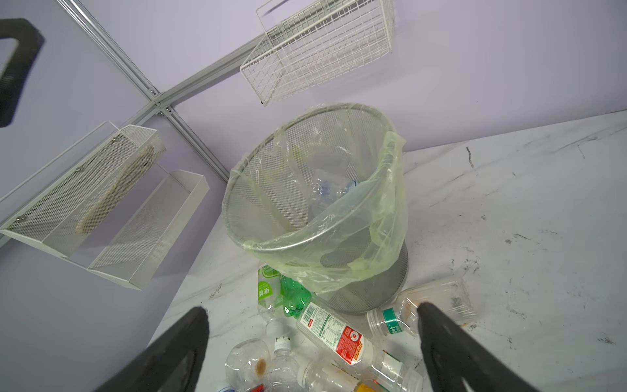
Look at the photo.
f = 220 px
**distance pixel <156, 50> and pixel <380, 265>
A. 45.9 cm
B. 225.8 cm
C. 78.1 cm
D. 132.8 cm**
C. 78.1 cm

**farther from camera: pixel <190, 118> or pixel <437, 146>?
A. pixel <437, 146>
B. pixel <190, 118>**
B. pixel <190, 118>

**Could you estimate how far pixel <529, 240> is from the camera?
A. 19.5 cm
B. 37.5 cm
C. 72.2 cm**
B. 37.5 cm

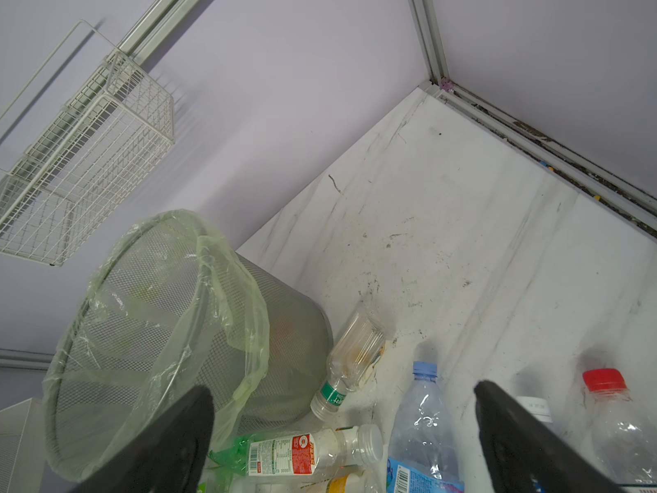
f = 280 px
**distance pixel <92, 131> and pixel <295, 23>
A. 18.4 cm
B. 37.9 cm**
B. 37.9 cm

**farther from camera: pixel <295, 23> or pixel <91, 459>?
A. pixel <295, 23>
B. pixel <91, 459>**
A. pixel <295, 23>

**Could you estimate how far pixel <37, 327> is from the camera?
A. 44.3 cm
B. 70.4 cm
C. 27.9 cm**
B. 70.4 cm

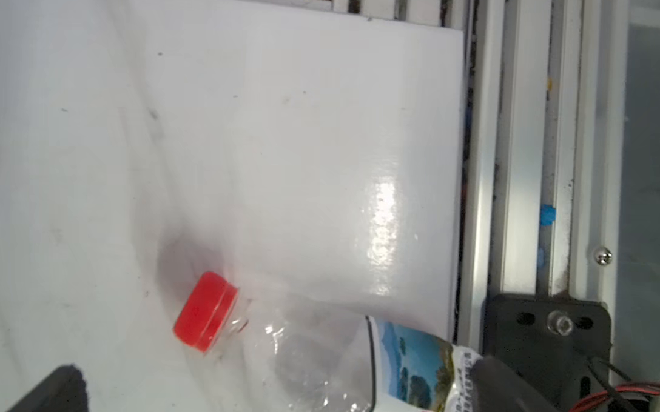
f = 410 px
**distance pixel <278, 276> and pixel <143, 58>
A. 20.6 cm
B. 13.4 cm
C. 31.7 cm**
B. 13.4 cm

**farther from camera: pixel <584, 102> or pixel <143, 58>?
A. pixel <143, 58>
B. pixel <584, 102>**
B. pixel <584, 102>

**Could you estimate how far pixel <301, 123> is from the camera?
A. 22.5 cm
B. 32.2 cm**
A. 22.5 cm

